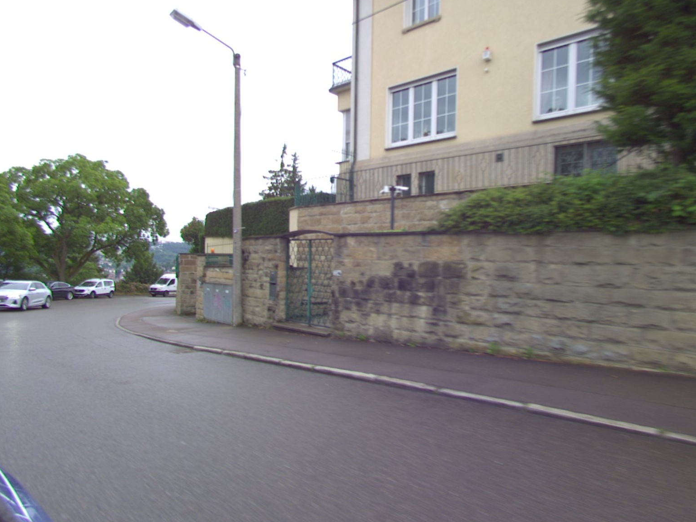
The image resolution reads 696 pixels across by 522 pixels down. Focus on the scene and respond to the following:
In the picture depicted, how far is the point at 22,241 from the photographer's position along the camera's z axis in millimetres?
34008

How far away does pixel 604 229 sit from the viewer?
6.77 m

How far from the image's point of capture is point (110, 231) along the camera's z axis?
139 feet

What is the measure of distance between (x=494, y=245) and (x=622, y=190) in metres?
2.16

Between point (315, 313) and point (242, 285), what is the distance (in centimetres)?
231

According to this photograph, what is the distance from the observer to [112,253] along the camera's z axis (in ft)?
186

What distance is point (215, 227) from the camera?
28.2 m

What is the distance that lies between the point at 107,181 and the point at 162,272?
20.4 metres

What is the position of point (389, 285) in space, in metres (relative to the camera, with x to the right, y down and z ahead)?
(0.90, 0.51, 9.60)

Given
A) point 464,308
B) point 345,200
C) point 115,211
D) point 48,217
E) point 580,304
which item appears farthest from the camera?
point 115,211

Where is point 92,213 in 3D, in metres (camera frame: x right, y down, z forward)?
(-24.90, -4.50, 45.33)

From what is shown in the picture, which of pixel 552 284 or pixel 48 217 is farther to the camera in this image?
pixel 48 217

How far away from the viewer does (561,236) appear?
7.18 metres

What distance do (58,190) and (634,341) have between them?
1818 inches

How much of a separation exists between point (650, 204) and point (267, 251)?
366 inches

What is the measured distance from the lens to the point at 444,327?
341 inches

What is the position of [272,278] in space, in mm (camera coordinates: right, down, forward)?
(-2070, 475, 12627)

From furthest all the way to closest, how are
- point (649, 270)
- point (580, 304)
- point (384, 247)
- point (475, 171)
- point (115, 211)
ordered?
point (115, 211) > point (475, 171) > point (384, 247) > point (580, 304) > point (649, 270)

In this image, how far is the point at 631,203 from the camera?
6334mm

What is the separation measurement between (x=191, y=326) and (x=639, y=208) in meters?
12.9

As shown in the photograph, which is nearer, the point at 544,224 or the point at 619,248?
the point at 619,248

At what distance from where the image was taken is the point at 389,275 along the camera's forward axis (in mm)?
9591
